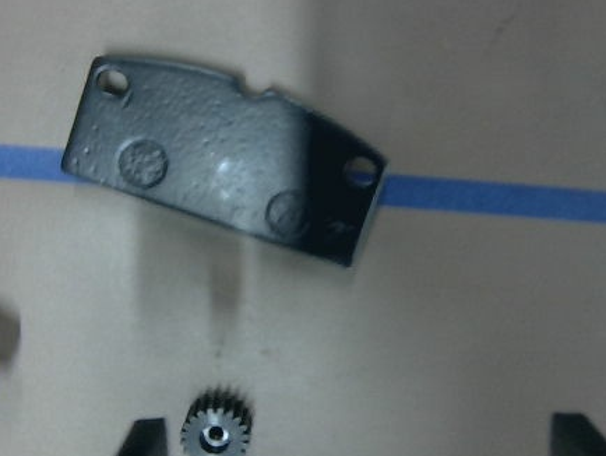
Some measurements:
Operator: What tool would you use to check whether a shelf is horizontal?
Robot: A spirit level
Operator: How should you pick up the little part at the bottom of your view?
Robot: Grip it gently around its sides so you don't damage the teeth or let it roll away.
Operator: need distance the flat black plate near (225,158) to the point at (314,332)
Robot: Roughly 6.3 centimeters.
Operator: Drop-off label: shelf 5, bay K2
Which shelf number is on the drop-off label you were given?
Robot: Shelf 5
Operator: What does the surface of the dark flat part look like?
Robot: It is dark and slightly bumpy, with two round marks on its face.
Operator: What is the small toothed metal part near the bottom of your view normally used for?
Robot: Transmitting rotation between parts
